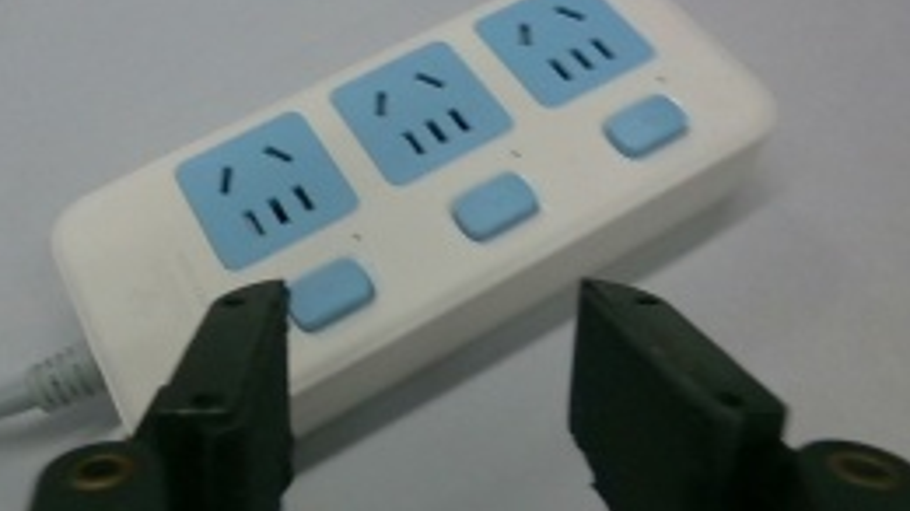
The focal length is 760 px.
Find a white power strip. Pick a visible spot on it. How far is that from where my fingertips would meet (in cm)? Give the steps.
Where the fingertips would meet: pixel (436, 338), depth: about 11.4 cm
White power strip: pixel (491, 155), depth: about 17.9 cm
Forward = object depth - fingertip depth = 17.9 - 11.4 = 6.5 cm
Right of the fingertips: about 1.9 cm
Down from the fingertips: about -3.8 cm
Total distance = sqrt(forward^2 + right^2 + down^2) = sqrt(6.5^2 + 1.9^2 + (-3.8)^2) = 7.8 cm
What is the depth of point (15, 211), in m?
0.219
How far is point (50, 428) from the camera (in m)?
0.188
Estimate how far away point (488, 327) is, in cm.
18.1
